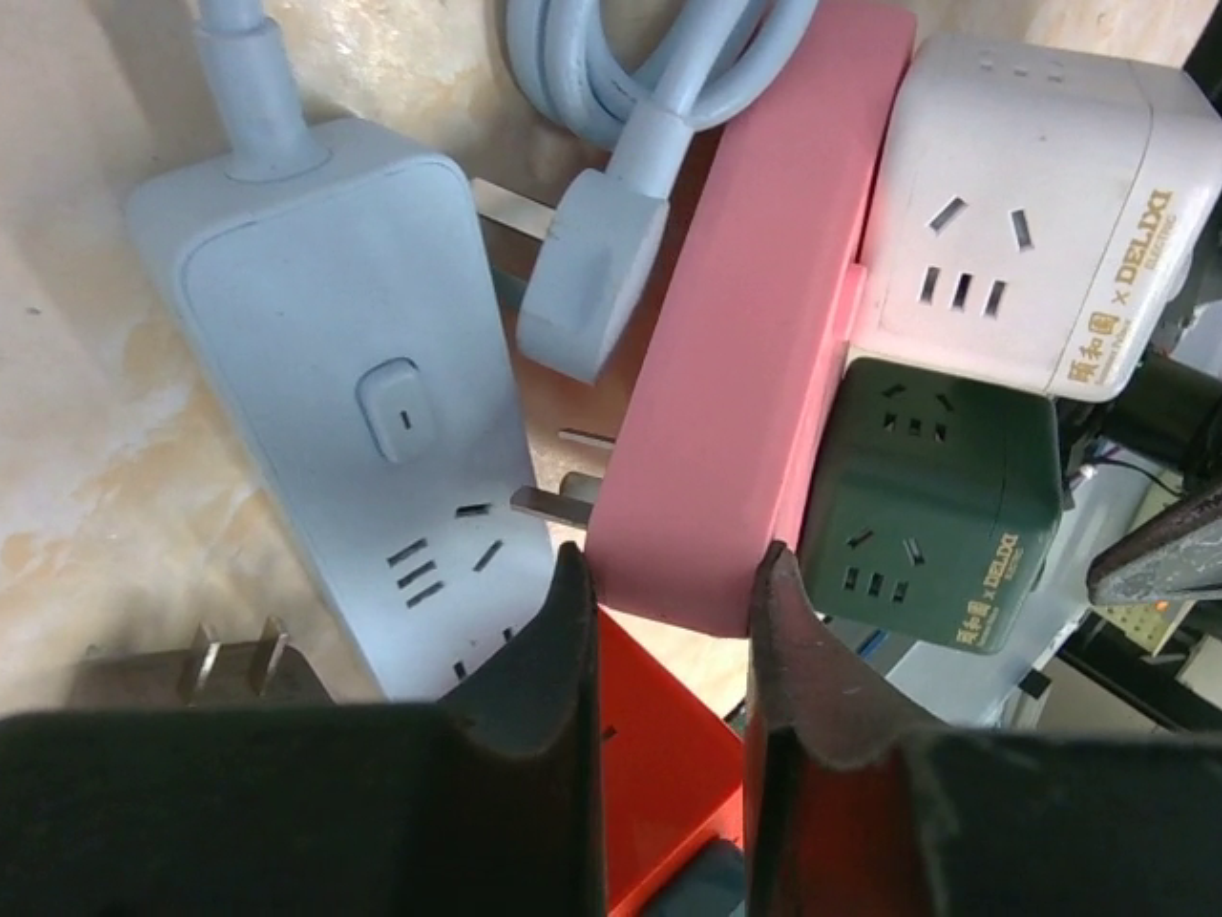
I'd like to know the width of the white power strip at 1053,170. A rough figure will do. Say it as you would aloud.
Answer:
six centimetres
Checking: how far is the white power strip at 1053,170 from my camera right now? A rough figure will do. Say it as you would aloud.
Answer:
fifteen centimetres
